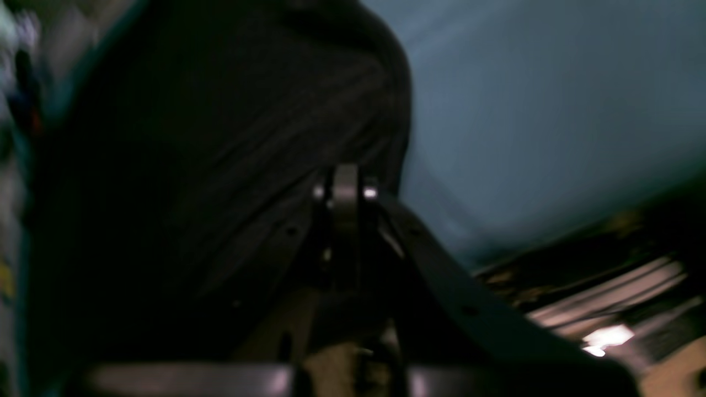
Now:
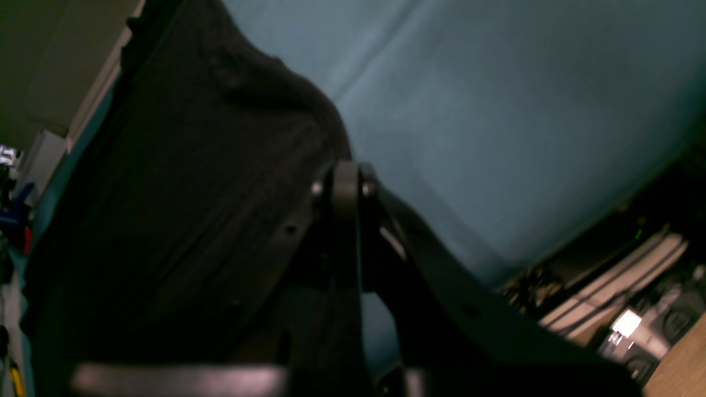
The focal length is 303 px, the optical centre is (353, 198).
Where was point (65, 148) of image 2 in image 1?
[91, 35]
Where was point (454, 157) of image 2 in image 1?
[528, 111]
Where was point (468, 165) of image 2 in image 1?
[541, 121]
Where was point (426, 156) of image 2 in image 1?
[497, 105]
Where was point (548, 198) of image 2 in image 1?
[621, 165]
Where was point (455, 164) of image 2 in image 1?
[528, 118]
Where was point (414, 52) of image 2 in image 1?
out of view
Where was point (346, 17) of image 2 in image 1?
out of view
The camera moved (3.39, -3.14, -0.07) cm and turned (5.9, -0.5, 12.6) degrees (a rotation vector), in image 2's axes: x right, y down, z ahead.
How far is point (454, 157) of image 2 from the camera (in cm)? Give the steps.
Same point in image 1: (528, 111)
Lens distortion: small
With the camera's turn undone = (528, 111) rotated by (-5.9, 0.5, -12.6) degrees = (507, 108)
Parallax in x = 507 - 454 = 53 px
Pixels from centre = 507 - 353 = 154 px
Depth = (focal length * move right - pixels from centre * move ahead) / parallax = (303 * 3.39 - 154 * (-0.07)) / 53 = (1027.17 - (-10.78)) / 53 = 1037.95 / 53 = 19.6 cm
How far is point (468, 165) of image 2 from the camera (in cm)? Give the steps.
Same point in image 1: (541, 121)
Lens distortion: small
With the camera's turn undone = (541, 121) rotated by (-5.9, 0.5, -12.6) degrees = (522, 115)
Parallax in x = 522 - 468 = 54 px
Pixels from centre = 522 - 353 = 169 px
Depth = (focal length * move right - pixels from centre * move ahead) / parallax = (303 * 3.39 - 169 * (-0.07)) / 54 = (1027.17 - (-11.83)) / 54 = 1039 / 54 = 19.2 cm
